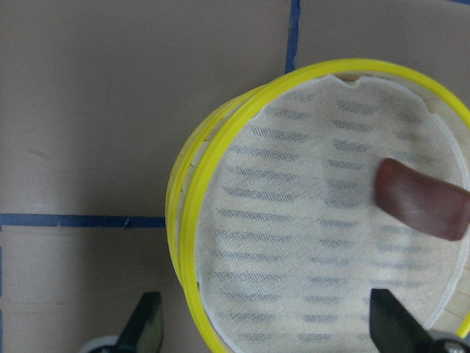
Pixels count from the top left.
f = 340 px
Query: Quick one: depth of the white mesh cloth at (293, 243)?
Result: About 23.7 cm.
